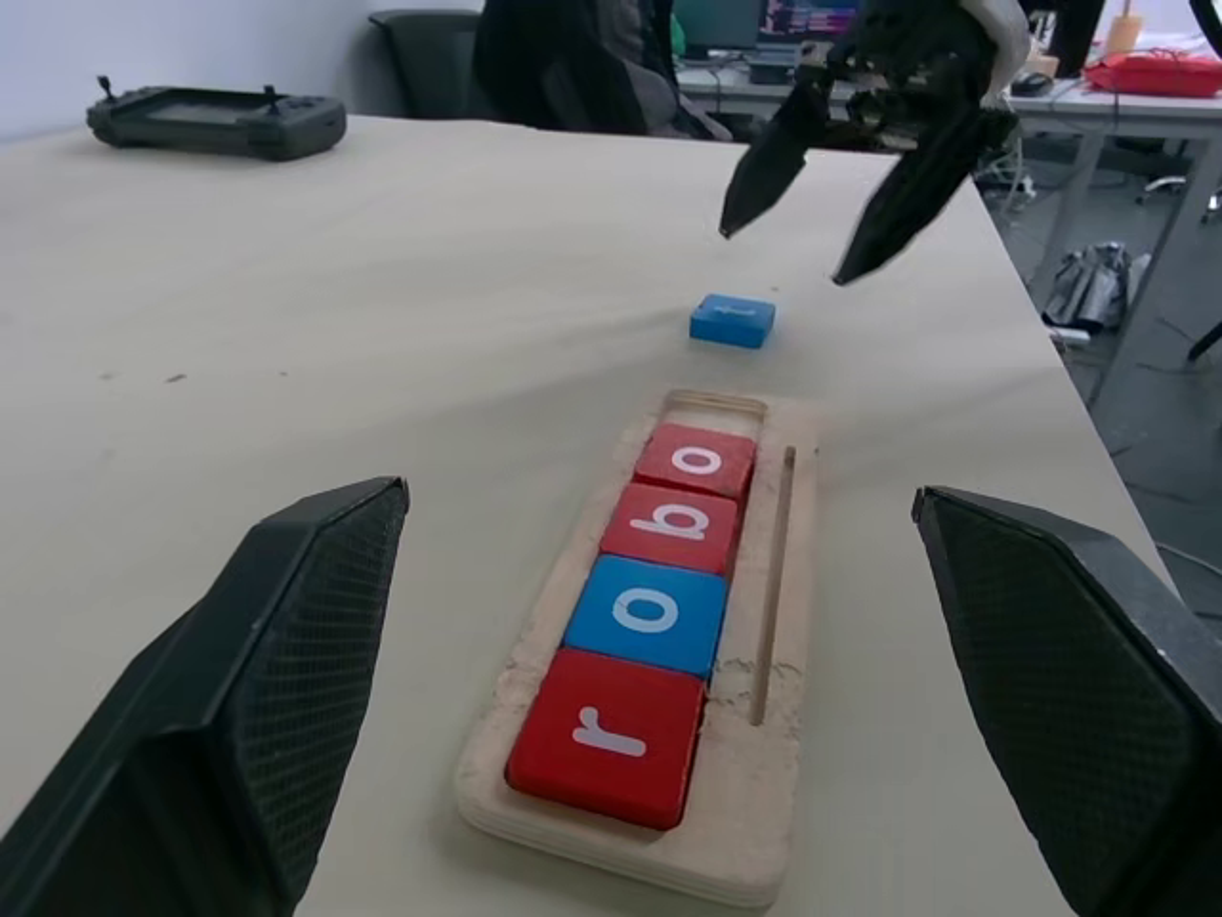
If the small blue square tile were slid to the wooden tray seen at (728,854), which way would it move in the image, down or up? down
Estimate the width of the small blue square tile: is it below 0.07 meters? yes
